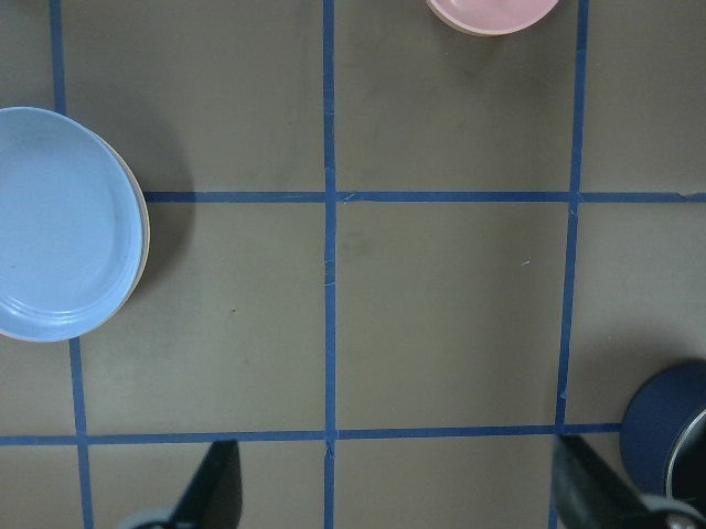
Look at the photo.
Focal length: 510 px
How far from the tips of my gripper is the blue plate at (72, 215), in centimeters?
approx 42.7 cm

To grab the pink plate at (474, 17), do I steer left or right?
I'm going with right.

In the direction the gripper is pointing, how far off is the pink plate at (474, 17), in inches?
About 12.7 in, forward only.

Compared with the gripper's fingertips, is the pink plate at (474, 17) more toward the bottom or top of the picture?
The pink plate at (474, 17) is closer to the top edge than the gripper's fingertips.

